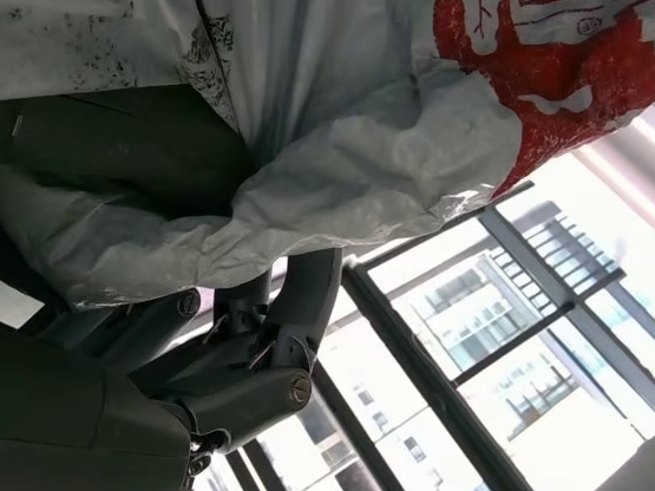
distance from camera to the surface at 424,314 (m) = 3.91
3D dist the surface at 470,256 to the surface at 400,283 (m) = 0.77
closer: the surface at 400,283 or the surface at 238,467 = surface at 238,467
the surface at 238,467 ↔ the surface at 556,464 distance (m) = 2.10
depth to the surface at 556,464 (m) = 3.48
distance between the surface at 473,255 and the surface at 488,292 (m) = 0.34
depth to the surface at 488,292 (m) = 4.19
